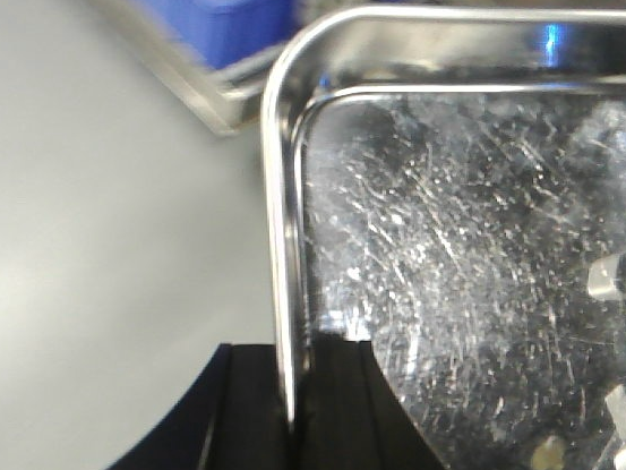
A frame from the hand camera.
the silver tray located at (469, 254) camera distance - 6.0 in
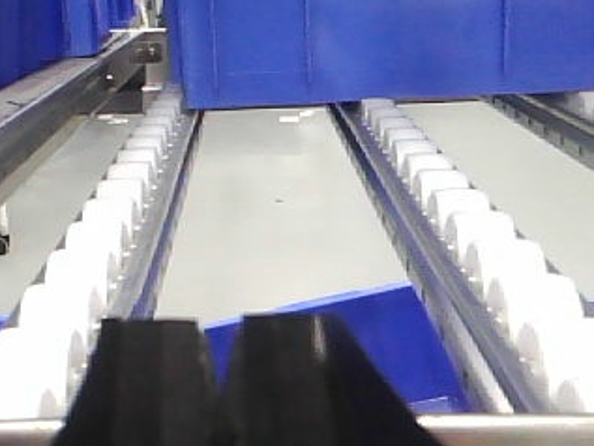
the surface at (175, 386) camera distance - 3.9 in
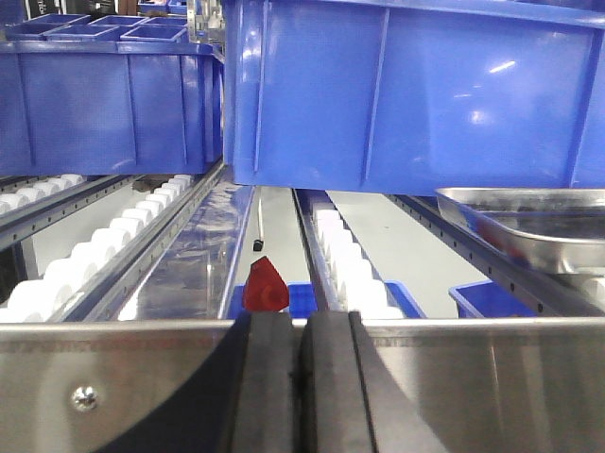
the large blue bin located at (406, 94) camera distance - 15.8 in
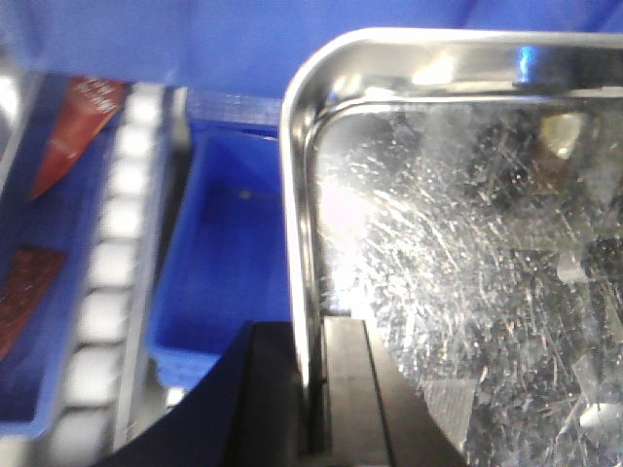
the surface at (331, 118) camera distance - 6.6 in
